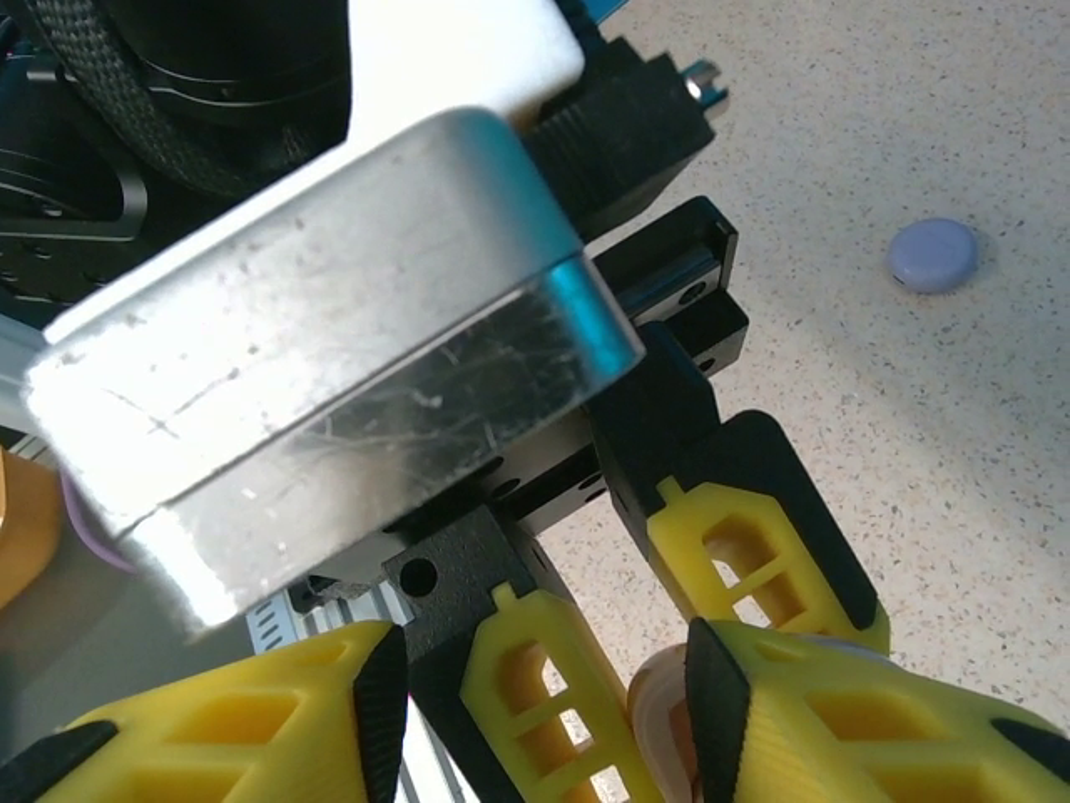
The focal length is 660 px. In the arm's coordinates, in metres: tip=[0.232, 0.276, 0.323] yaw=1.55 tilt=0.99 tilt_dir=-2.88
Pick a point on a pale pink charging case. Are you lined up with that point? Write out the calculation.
Pale pink charging case: at (657, 711)
Spot straight below the gripper: (547, 651)
Error right in the picture ≈ 0.011 m
Error up in the picture ≈ -0.007 m
Picture right, in the arm's axes = (cos(yaw), sin(yaw)) = (cos(1.55), sin(1.55)) = (0.021, 1.000)
Picture up, in the arm's axes = (-sin(yaw), cos(yaw)) = (-1.000, 0.021)
Move = error right × picture right + error up × picture up = 0.011 × (0.021, 1.000) + (-0.007) × (-1.000, 0.021) = (0.007, 0.011) m
New position = tip + move = (0.232, 0.276) + (0.007, 0.011) = (0.239, 0.287) m
Length of the move = √(0.007² + 0.011²) = 0.013 m
Lined up (within 0.02 m)? 0.013 < 0.02, so yes
